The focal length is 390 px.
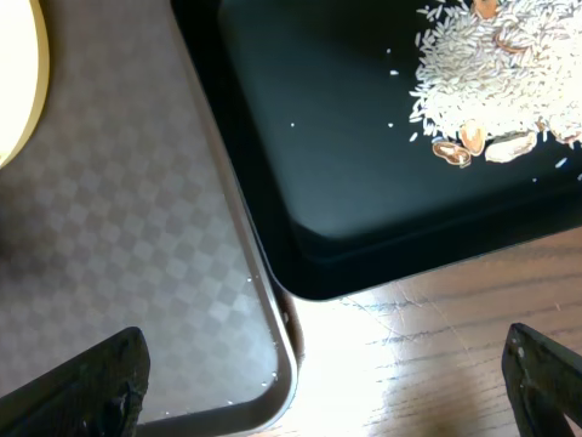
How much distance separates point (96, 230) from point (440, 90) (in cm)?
23.0

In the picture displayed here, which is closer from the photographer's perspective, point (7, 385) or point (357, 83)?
point (357, 83)

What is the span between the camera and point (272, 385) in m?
0.266

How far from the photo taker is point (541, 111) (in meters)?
0.201

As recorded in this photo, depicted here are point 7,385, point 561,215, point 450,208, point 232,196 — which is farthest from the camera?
point 7,385

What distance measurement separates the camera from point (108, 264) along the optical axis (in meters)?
0.270

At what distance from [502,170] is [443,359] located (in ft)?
0.405

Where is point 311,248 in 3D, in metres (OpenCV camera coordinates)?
(0.013, 0.018, 0.243)

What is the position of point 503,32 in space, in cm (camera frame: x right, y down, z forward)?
(11.2, -9.8, 19.7)

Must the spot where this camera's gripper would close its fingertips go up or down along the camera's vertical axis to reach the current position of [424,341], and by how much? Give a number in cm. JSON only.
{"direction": "down", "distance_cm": 4.4}

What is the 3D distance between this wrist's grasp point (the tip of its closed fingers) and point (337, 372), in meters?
0.179

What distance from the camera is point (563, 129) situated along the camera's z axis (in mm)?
202

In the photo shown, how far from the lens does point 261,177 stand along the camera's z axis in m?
0.230

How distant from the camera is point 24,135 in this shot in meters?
0.252

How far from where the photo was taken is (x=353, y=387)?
0.259 meters

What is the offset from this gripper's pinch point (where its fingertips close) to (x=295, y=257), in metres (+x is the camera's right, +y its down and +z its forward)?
(-0.003, -0.011, 0.142)

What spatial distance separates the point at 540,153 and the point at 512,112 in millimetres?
28

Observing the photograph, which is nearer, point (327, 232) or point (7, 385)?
point (327, 232)

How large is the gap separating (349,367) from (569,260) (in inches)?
5.89

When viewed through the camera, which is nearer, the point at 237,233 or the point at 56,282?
the point at 237,233

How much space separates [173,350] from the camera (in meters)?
0.275

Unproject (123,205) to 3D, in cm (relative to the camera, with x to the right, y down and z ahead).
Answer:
(-10.7, -0.8, 25.9)

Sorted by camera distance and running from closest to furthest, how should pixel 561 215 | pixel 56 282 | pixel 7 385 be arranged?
pixel 561 215 < pixel 56 282 < pixel 7 385

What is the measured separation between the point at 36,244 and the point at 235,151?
0.531ft

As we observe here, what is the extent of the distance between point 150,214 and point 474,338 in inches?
8.62

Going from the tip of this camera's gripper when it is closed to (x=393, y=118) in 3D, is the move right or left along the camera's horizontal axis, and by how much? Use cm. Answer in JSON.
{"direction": "right", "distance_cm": 5.2}

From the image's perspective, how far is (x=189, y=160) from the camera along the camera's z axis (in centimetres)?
24.5
